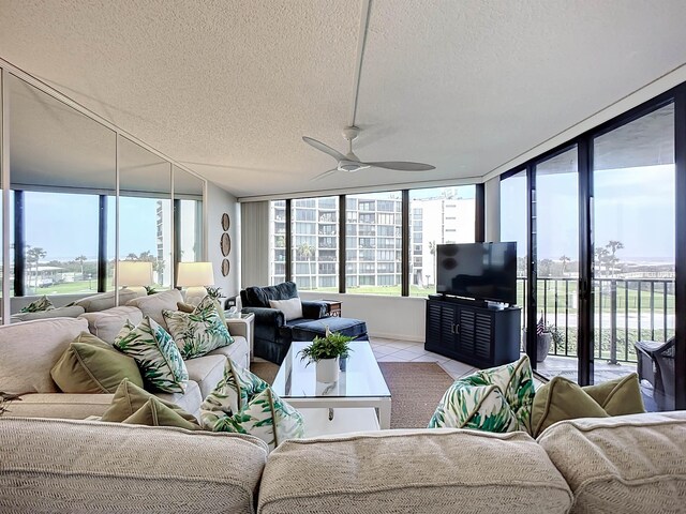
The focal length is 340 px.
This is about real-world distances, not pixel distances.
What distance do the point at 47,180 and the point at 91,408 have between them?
1.71 meters

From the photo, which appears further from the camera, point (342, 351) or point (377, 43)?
point (342, 351)

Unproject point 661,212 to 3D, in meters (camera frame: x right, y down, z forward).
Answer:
(2.17, -0.30, 2.31)

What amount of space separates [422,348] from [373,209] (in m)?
2.39

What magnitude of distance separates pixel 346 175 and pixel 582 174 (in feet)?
8.84

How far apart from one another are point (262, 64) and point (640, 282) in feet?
9.79

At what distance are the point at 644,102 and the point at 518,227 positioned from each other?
1968 millimetres

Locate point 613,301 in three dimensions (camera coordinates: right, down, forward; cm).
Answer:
(218, 36, 274)

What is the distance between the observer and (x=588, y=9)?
1.51 m

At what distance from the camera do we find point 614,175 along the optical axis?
2.70m

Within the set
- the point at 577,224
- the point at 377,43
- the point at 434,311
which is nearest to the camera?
the point at 377,43

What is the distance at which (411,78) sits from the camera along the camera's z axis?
6.88 ft

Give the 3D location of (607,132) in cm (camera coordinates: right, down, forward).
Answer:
(213, -101, 274)

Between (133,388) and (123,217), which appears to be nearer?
(133,388)

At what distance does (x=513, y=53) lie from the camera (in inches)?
72.3

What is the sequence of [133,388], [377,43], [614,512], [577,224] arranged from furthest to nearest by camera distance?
[577,224], [377,43], [133,388], [614,512]

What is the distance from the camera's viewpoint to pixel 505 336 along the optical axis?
3.89 m

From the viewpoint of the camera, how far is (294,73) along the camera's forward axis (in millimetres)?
2047

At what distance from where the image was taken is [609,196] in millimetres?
2738

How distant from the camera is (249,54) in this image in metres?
1.85

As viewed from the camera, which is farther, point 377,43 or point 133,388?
point 377,43

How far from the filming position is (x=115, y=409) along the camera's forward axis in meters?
0.94

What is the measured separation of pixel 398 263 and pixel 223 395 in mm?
4783
